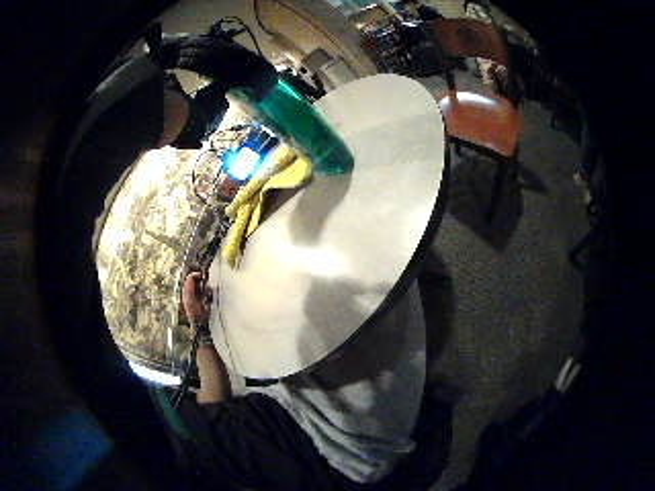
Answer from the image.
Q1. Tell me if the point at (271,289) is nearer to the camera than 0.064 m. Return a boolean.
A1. false

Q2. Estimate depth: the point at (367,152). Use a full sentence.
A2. The depth of the point at (367,152) is 0.138 m.

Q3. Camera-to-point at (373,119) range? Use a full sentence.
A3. Seen from the camera, the point at (373,119) lies at a depth of 0.157 m.

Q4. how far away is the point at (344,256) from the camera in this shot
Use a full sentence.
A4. The photo places the point at (344,256) at a depth of 0.106 m.

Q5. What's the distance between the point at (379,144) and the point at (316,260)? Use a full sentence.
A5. The 3D distance between the point at (379,144) and the point at (316,260) comes to 0.124 m.

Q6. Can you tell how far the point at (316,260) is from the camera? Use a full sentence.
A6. The camera's distance to the point at (316,260) comes out to 0.123 m.

